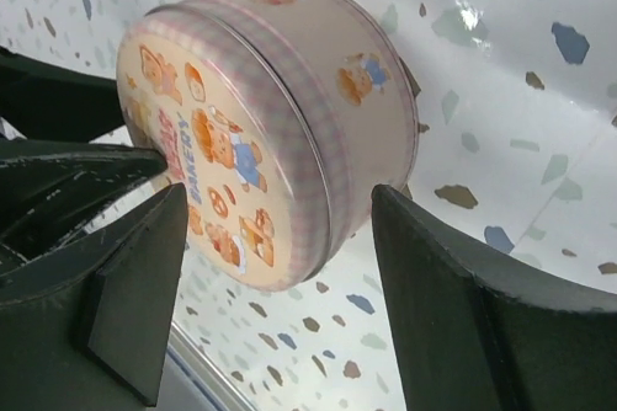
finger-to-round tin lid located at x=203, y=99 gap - 5.3 cm.
